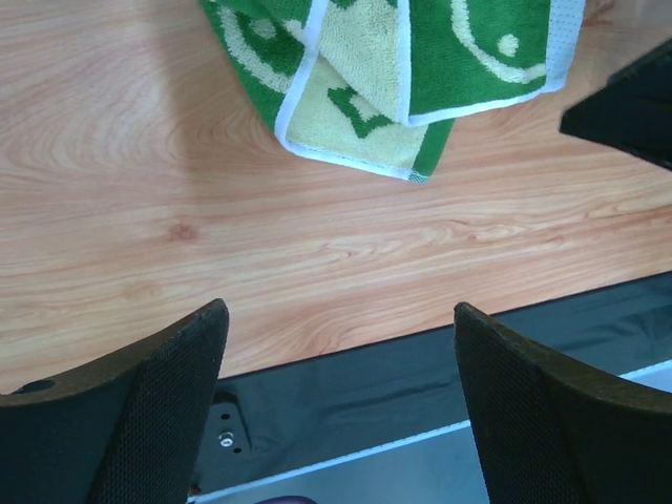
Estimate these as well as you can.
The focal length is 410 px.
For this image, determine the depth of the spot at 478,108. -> around 229 mm
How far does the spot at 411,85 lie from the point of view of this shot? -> around 213 mm
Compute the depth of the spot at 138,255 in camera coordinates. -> around 229 mm
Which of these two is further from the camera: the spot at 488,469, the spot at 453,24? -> the spot at 453,24
